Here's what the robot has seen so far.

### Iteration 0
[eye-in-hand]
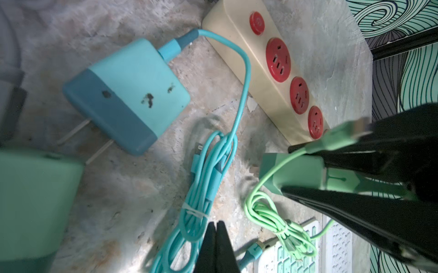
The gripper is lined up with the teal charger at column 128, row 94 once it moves 4.1 centimeters to the left and 7.3 centimeters up.
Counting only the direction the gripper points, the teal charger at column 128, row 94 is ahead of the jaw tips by 1.1 centimeters.

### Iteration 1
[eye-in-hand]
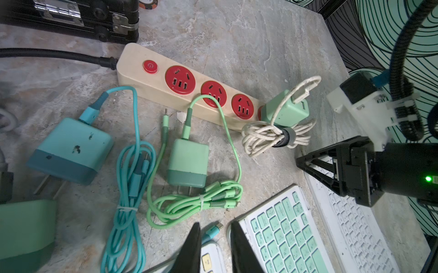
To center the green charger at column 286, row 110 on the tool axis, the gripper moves 8.5 centimeters to the right and 3.3 centimeters up.
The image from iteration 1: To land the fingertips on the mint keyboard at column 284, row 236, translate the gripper 9.7 centimeters to the right, 12.5 centimeters down and 7.3 centimeters forward.
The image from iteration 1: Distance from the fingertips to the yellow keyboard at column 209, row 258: 10.6 centimeters.
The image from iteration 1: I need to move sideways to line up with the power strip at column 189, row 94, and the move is 3.2 centimeters to the left.
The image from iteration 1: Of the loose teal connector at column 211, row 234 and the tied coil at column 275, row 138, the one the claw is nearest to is the loose teal connector.
